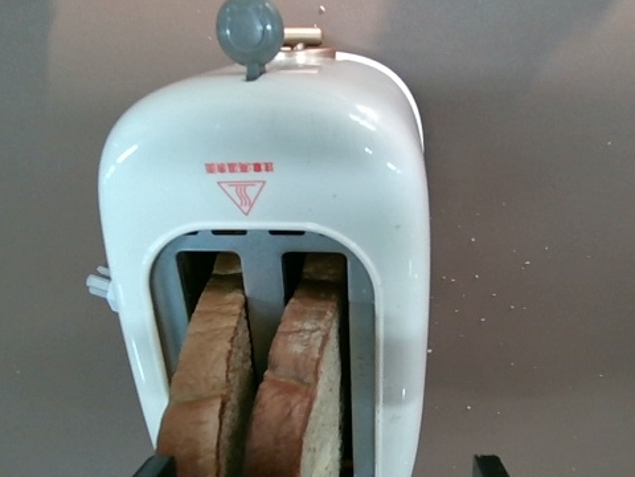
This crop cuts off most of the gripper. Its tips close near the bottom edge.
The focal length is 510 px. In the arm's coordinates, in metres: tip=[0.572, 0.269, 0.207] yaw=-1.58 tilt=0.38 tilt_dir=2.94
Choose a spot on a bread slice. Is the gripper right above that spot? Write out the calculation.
Bread slice: pixel (291, 476)
Where the gripper would land: (338, 395)
Gap right in the image ≈ -0.009 m
Gap up in the image ≈ 0.007 m (as if seen from straight overhead; perspective puts the point's pixel below the landing spot)
Image right, in the arm's axes = (cos(yaw), sin(yaw)) = (cos(-1.58), sin(-1.58)) = (-0.009, -1.000)
Image up, in the arm's axes = (-sin(yaw), cos(yaw)) = (1.000, -0.009)
Move = gap right × image right + gap up × image up = -0.009 × (-0.009, -1.000) + 0.007 × (1.000, -0.009) = (0.007, 0.009) m
Target = tip + move = (0.572, 0.269) + (0.007, 0.009) = (0.579, 0.278) m
Distance to move = √(0.007² + 0.009²) = 0.011 m
Lined up (within 0.02 m)? 0.011 < 0.02, so yes
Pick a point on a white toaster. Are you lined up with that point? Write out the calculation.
White toaster: pixel (282, 164)
Where the gripper would land: (338, 395)
Gap right in the image ≈ -0.018 m
Gap up in the image ≈ 0.084 m
Image right, in the arm's axes = (cos(yaw), sin(yaw)) = (cos(-1.58), sin(-1.58)) = (-0.009, -1.000)
Image up, in the arm's axes = (-sin(yaw), cos(yaw)) = (1.000, -0.009)
Move = gap right × image right + gap up × image up = -0.018 × (-0.009, -1.000) + 0.084 × (1.000, -0.009) = (0.084, 0.017) m
Target = tip + move = (0.572, 0.269) + (0.084, 0.017) = (0.656, 0.286) m
Distance to move = √(0.084² + 0.017²) = 0.086 m
Lined up (within 0.02 m)? 0.086 ≥ 0.02, so no
